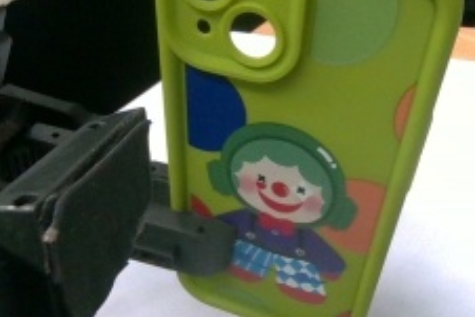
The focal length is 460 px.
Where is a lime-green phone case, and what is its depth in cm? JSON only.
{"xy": [299, 116], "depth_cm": 12.4}
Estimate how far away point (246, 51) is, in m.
0.119
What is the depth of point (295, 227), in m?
0.146
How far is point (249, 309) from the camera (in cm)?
17.6
